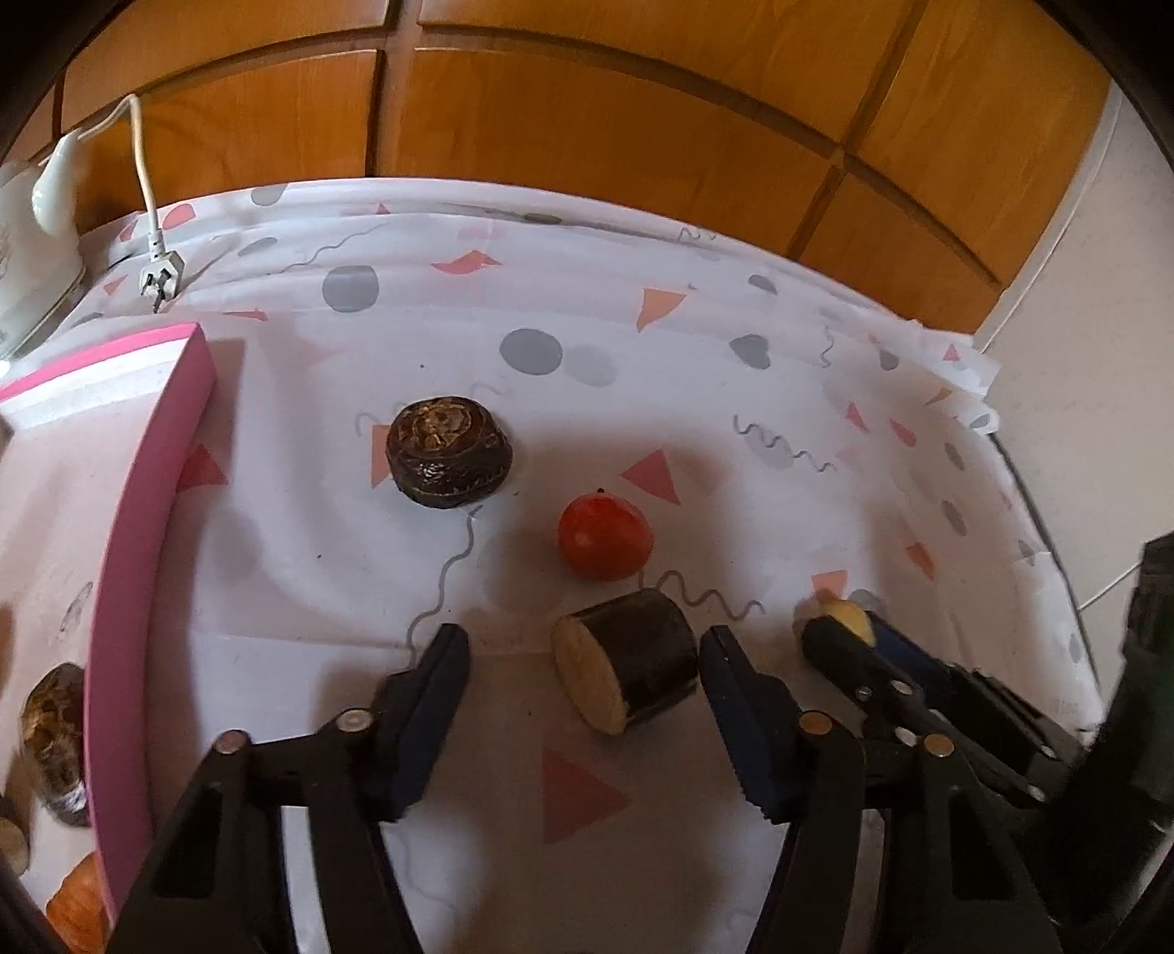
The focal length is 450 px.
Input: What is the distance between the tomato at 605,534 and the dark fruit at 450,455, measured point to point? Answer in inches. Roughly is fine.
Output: 2 inches
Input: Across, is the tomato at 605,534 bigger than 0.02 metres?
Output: yes
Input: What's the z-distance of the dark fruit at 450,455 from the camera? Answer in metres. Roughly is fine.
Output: 0.14 metres
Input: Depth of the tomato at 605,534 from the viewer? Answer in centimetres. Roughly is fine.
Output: 14 centimetres
